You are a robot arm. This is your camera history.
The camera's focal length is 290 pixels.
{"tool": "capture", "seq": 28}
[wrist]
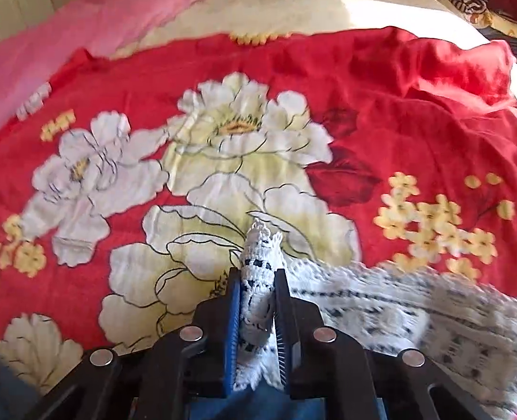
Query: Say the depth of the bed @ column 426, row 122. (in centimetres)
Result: The depth is 22.5 cm.
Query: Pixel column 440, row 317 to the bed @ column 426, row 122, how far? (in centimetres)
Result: Estimated: 18.2 cm.
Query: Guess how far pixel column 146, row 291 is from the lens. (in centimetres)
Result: About 15.9 cm from the camera.
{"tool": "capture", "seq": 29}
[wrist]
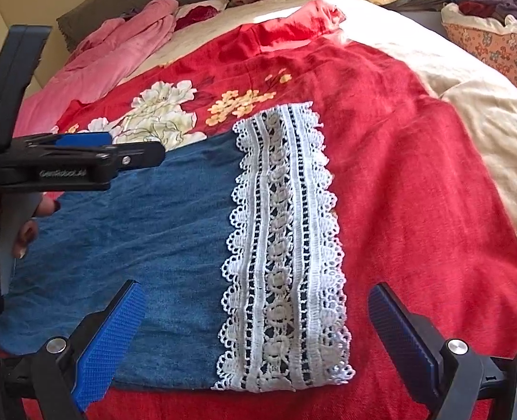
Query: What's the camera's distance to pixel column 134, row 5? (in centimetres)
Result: 163.2 cm, roughly.
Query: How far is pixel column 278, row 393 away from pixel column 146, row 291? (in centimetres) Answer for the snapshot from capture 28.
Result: I'd say 9.6 cm.
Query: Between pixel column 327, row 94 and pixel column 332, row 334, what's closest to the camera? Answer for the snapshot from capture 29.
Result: Pixel column 332, row 334 is closer.
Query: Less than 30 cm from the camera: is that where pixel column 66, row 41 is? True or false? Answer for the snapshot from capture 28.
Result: False
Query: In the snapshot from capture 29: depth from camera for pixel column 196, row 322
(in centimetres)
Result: That's 15.7 cm.
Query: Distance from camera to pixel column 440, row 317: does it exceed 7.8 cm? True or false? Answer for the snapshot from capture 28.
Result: True
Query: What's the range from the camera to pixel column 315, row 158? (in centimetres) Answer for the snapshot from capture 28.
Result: 21.2 cm or so.
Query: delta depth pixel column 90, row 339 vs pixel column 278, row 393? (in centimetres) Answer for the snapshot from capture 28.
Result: Estimated 3.2 cm.
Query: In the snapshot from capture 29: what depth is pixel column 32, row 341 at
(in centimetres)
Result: It's 18.3 cm away.
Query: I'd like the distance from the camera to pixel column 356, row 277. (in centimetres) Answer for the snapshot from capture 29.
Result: Around 14.5 cm.
